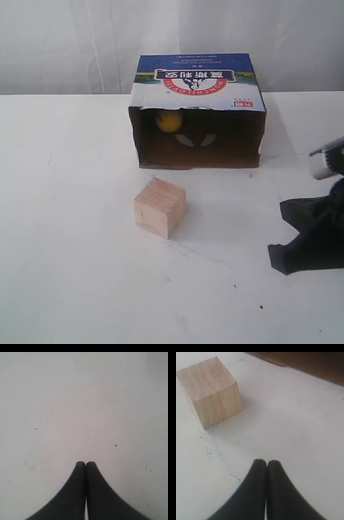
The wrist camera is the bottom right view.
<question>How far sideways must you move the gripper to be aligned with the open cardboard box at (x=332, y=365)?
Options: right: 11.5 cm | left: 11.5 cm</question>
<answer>right: 11.5 cm</answer>
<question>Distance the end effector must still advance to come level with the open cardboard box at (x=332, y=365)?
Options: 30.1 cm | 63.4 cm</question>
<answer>30.1 cm</answer>
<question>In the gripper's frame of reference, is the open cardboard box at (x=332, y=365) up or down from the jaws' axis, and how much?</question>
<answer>Up: 1.0 cm</answer>
